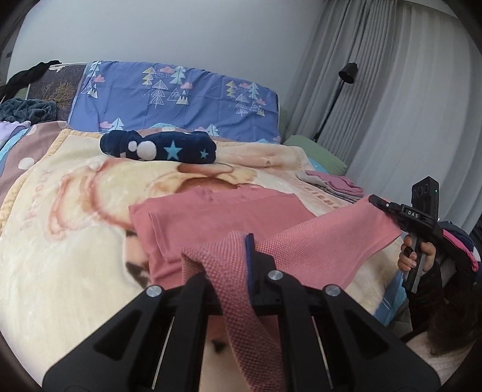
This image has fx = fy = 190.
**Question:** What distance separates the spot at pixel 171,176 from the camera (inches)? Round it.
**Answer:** About 17 in

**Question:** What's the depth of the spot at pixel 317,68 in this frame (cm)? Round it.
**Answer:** About 131 cm

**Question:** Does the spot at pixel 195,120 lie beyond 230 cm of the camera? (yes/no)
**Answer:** No

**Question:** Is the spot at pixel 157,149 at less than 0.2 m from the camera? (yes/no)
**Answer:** No

